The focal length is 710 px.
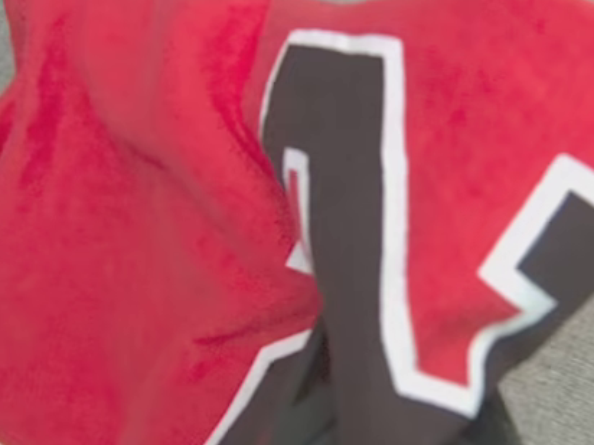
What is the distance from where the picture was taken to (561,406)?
0.668ft

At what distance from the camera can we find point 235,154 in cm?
13.0

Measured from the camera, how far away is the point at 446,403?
7.0cm

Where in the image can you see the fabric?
[136, 232]

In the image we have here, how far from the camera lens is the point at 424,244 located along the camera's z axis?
77 mm
